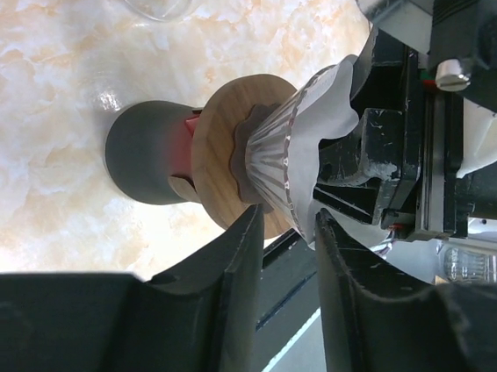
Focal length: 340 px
the dark mug at pixel (145, 153) depth along approach from fingertips: 8.4 centimeters
required lateral move for the white coffee filter at pixel (329, 114): right
fingertips → the wooden collar at pixel (219, 136): 5.9 centimeters
